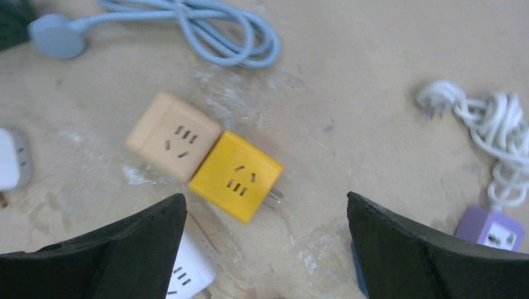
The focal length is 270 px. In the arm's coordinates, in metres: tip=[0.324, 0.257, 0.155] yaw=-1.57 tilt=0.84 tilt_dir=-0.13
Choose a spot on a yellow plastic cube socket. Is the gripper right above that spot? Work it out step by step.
Yellow plastic cube socket: at (237, 174)
Where the gripper would land: (253, 186)
Offset right in the picture ≈ -0.013 m
Offset up in the picture ≈ 0.010 m
Picture right, in the arm's axes = (cos(yaw), sin(yaw)) = (cos(-1.57), sin(-1.57)) = (0.001, -1.000)
Picture up, in the arm's axes = (-sin(yaw), cos(yaw)) = (1.000, 0.001)
Move = offset right * picture right + offset up * picture up = -0.013 * (0.001, -1.000) + 0.010 * (1.000, 0.001) = (0.010, 0.013) m
Target = tip + move = (0.324, 0.257) + (0.010, 0.013) = (0.334, 0.270) m
Length of the move = sqrt(0.010^2 + 0.013^2) = 0.016 m
Lined up (within 0.02 m)? 0.016 < 0.02, so yes
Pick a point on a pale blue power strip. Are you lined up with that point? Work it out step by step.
Pale blue power strip: at (57, 31)
Where the gripper would land: (253, 186)
Offset right in the picture ≈ -0.165 m
Offset up in the picture ≈ 0.130 m
Picture right, in the arm's axes = (cos(yaw), sin(yaw)) = (cos(-1.57), sin(-1.57)) = (0.001, -1.000)
Picture up, in the arm's axes = (-sin(yaw), cos(yaw)) = (1.000, 0.001)
Move = offset right * picture right + offset up * picture up = -0.165 * (0.001, -1.000) + 0.130 * (1.000, 0.001) = (0.130, 0.165) m
Target = tip + move = (0.324, 0.257) + (0.130, 0.165) = (0.454, 0.422) m
Length of the move = sqrt(0.130^2 + 0.165^2) = 0.210 m
Lined up (within 0.02 m)? 0.210 >= 0.02, so no
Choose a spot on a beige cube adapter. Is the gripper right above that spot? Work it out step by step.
Beige cube adapter: at (175, 134)
Where the gripper would land: (253, 186)
Offset right in the picture ≈ -0.061 m
Offset up in the picture ≈ 0.041 m
Picture right, in the arm's axes = (cos(yaw), sin(yaw)) = (cos(-1.57), sin(-1.57)) = (0.001, -1.000)
Picture up, in the arm's axes = (-sin(yaw), cos(yaw)) = (1.000, 0.001)
Move = offset right * picture right + offset up * picture up = -0.061 * (0.001, -1.000) + 0.041 * (1.000, 0.001) = (0.041, 0.061) m
Target = tip + move = (0.324, 0.257) + (0.041, 0.061) = (0.365, 0.318) m
Length of the move = sqrt(0.041^2 + 0.061^2) = 0.073 m
Lined up (within 0.02 m)? 0.073 >= 0.02, so no
